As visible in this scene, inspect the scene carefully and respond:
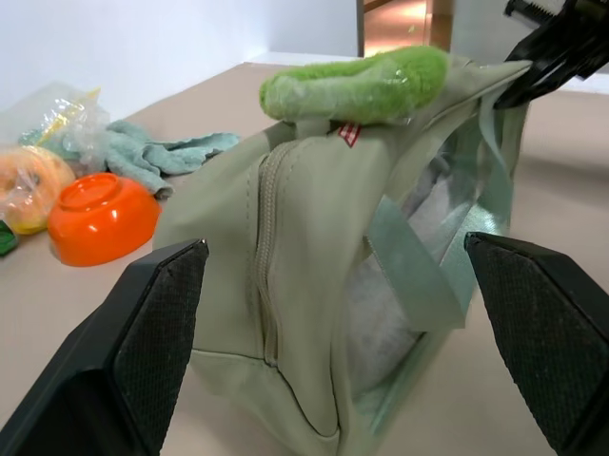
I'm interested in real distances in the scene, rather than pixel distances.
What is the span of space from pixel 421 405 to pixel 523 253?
160 millimetres

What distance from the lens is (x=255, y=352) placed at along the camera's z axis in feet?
0.528

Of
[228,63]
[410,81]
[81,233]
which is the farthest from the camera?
[228,63]

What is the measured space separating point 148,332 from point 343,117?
4.03 inches

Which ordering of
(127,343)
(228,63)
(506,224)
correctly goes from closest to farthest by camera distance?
(127,343), (506,224), (228,63)

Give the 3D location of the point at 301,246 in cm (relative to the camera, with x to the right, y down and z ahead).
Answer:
(-0.2, 0.6, 13.3)

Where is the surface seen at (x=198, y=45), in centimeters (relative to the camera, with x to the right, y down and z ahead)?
(-21.7, -37.2, 74.3)

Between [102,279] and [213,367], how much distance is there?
0.725 feet

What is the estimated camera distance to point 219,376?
16.6cm

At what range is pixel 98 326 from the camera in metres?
0.063

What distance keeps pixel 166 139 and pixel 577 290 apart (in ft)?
1.883

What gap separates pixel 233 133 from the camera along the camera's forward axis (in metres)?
0.515

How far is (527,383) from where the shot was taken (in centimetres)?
7.6

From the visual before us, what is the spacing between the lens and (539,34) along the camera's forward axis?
0.818ft

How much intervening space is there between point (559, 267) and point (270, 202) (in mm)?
89

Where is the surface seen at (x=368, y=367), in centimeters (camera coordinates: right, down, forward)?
(3.4, 7.5, 20.3)

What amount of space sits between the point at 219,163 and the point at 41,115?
36.3 centimetres

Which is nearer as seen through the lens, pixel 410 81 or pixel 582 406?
pixel 582 406

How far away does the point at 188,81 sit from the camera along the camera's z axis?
0.749 meters

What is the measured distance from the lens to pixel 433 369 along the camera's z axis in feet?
0.733

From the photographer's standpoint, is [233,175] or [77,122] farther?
[77,122]

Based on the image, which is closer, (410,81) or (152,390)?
(152,390)

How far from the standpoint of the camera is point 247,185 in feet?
0.451
